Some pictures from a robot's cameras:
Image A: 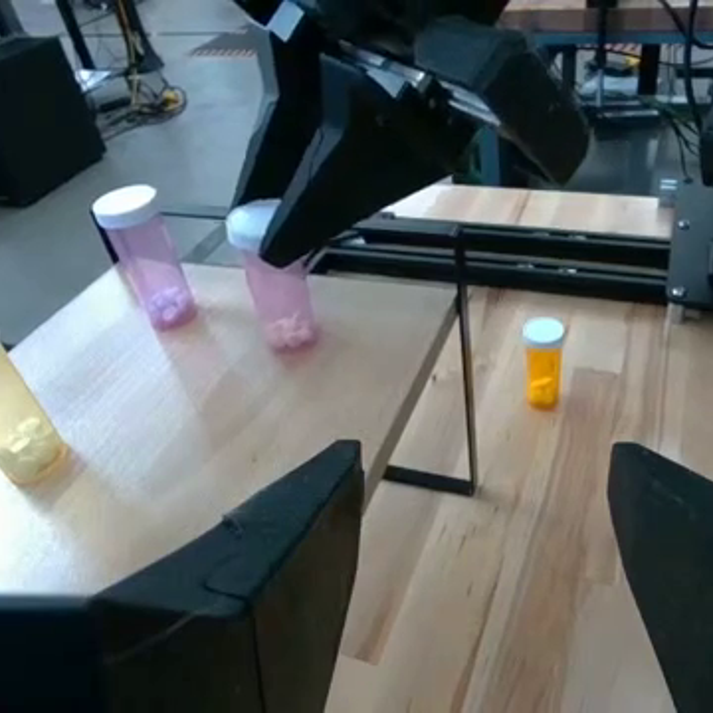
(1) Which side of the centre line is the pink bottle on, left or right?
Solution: left
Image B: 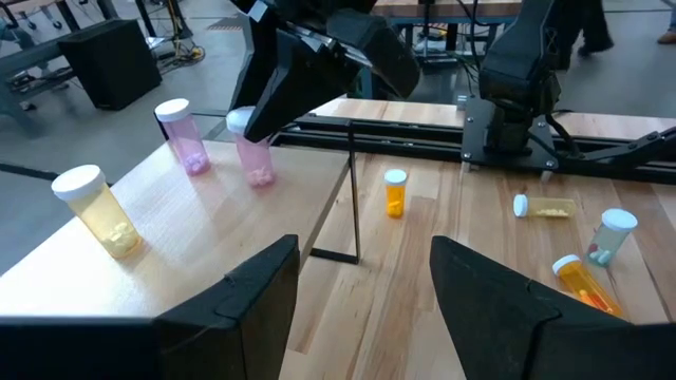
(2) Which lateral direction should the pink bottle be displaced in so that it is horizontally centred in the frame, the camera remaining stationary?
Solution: right
